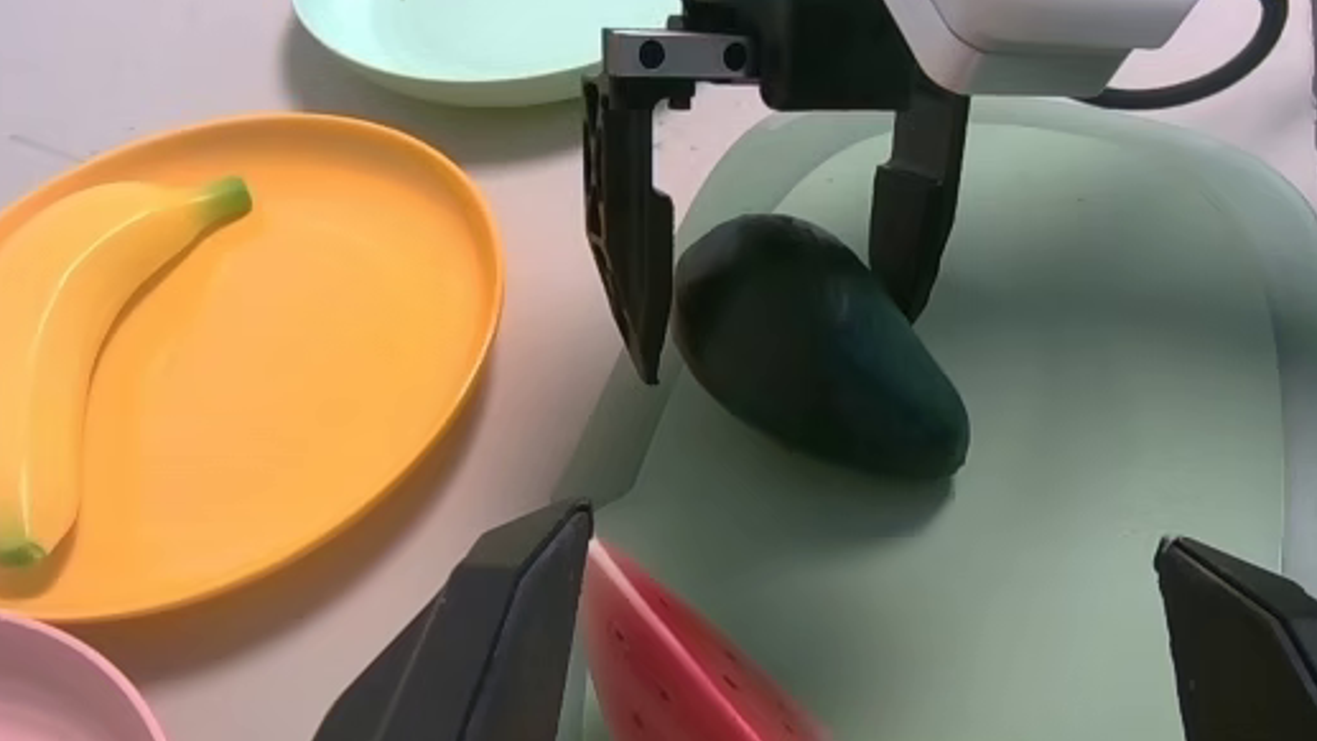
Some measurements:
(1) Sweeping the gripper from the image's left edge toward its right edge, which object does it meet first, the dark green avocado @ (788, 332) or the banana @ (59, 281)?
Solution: the banana
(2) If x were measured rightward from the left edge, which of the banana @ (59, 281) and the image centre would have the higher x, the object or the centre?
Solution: the centre
